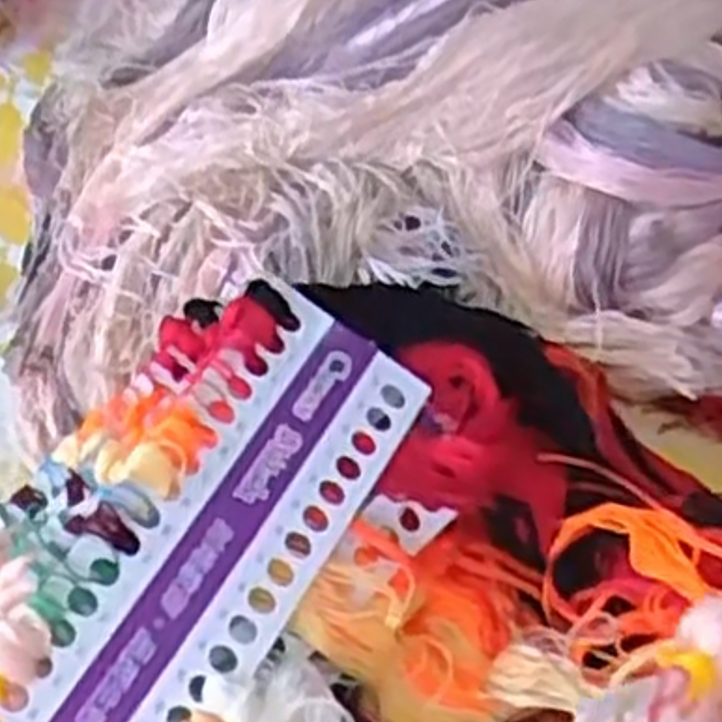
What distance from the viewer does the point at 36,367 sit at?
0.671m

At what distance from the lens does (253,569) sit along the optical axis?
517 mm

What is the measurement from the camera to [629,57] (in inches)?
27.90

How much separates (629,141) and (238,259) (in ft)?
0.737

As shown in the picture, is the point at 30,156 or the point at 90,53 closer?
the point at 30,156

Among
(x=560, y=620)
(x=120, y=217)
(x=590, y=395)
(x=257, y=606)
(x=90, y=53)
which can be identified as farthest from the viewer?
(x=90, y=53)

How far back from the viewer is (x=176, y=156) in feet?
2.325

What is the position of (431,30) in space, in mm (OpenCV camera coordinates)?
(40, -190, 718)

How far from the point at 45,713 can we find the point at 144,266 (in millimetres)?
277

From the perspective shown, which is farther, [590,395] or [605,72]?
[605,72]

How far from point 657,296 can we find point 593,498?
14.9cm

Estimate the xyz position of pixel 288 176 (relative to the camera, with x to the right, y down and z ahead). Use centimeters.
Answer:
(-4.0, -10.2, 69.6)

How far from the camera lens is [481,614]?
1.959 ft

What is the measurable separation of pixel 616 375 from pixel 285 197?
0.204m

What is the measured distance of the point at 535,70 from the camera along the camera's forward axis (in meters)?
0.704

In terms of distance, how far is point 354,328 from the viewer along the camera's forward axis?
0.575 meters

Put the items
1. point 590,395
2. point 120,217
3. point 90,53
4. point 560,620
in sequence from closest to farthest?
1. point 560,620
2. point 590,395
3. point 120,217
4. point 90,53

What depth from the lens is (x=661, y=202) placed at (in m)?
0.699

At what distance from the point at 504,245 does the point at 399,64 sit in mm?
124

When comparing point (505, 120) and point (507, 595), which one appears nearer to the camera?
point (507, 595)

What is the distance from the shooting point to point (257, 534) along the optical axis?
52.2 centimetres

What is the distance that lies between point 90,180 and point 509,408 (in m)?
0.293

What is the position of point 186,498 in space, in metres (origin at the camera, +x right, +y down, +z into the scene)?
(-0.069, 0.054, 0.510)
